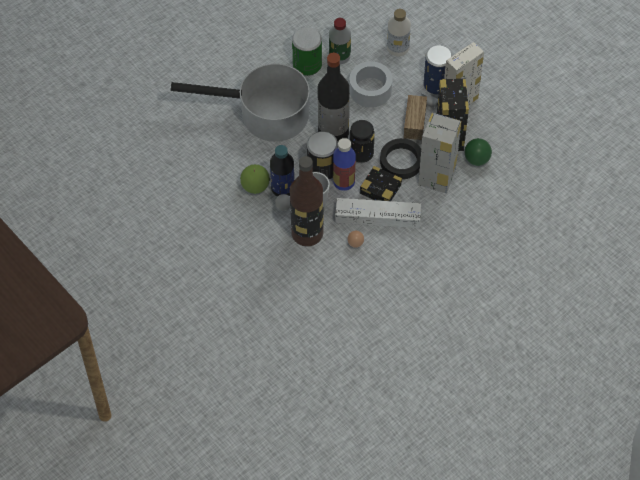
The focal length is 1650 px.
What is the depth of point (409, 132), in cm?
403.6
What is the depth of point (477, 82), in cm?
405.1
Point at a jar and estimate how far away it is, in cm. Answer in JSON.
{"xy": [362, 140], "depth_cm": 393.9}
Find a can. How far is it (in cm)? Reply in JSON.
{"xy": [322, 152], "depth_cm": 390.6}
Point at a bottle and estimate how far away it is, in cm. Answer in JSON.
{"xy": [398, 33], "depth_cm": 411.1}
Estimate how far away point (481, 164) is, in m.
3.986
